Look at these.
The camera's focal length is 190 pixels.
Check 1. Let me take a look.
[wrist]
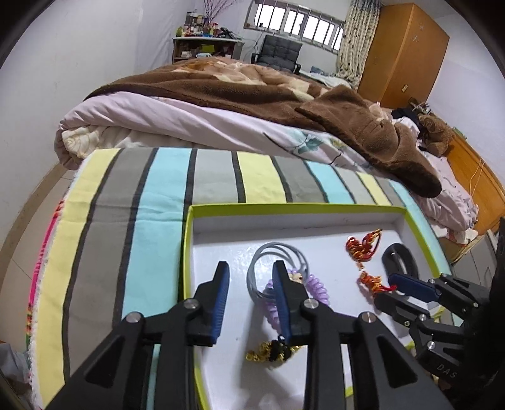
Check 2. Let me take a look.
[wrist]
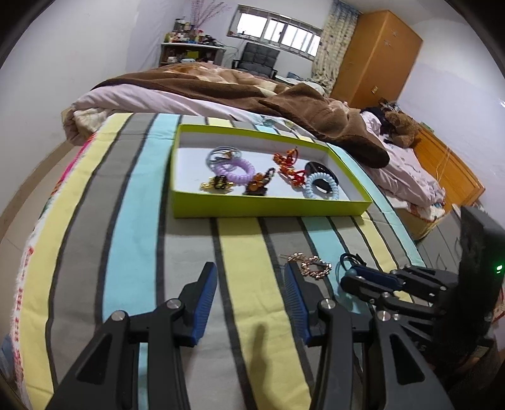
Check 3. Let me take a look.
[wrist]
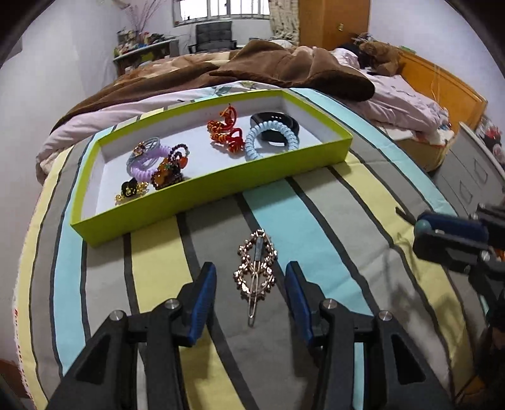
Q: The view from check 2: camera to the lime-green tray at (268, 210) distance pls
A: 20.6 centimetres
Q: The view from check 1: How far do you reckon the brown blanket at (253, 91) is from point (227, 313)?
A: 59.8 centimetres
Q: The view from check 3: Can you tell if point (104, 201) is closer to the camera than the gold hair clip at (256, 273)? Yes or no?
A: no
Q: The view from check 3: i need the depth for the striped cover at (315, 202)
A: 16.1 centimetres
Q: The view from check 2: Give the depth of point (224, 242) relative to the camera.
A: 18.0 centimetres
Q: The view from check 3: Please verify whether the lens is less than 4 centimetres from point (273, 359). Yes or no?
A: no
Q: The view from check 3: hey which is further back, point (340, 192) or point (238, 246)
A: point (340, 192)
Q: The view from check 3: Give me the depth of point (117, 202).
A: 15.8 centimetres
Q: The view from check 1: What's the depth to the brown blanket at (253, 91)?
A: 51.0 centimetres
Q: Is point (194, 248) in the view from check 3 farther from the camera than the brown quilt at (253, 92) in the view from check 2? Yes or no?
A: no
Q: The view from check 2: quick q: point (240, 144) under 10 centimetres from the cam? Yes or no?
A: no
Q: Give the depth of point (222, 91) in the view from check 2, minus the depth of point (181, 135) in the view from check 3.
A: 40.8 centimetres
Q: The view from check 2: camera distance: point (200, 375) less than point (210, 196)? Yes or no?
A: yes
